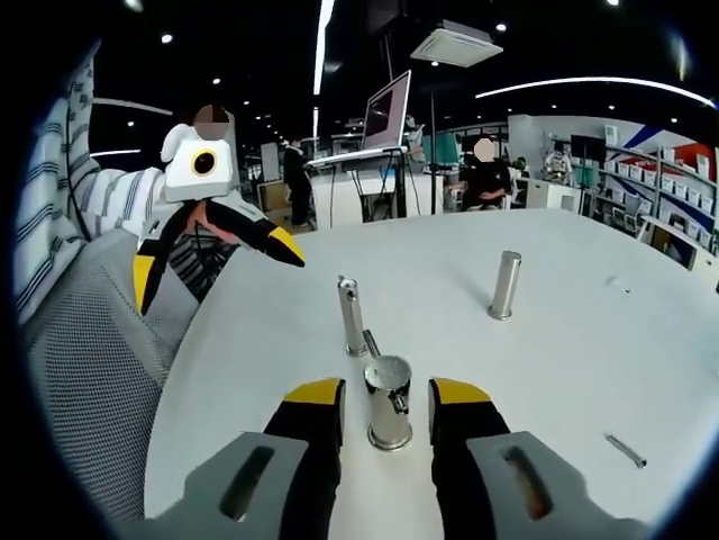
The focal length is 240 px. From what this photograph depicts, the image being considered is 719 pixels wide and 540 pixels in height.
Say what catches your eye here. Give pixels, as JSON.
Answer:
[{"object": "loose cotter pin", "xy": [626, 451]}]

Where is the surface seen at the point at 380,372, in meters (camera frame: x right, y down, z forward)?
(0.002, 0.039, 0.089)

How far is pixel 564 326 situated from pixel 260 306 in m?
0.34

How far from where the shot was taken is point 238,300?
26.9 cm

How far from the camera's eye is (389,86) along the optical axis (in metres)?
0.59

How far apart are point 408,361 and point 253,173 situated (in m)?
5.26

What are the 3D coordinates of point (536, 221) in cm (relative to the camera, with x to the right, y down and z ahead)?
(45.4, -15.3, 54.9)

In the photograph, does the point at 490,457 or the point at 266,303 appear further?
the point at 266,303

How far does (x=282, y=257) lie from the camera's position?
219 millimetres

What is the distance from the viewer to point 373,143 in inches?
27.89

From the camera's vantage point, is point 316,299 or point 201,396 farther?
point 316,299

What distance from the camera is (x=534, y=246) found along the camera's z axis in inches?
14.74

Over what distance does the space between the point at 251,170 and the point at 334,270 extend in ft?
16.69

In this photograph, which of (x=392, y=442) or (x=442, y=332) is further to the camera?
(x=442, y=332)

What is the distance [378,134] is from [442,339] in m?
0.70

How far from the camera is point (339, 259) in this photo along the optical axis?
363mm

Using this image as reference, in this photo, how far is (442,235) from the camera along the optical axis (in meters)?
0.44

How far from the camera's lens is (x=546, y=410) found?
0.11 meters
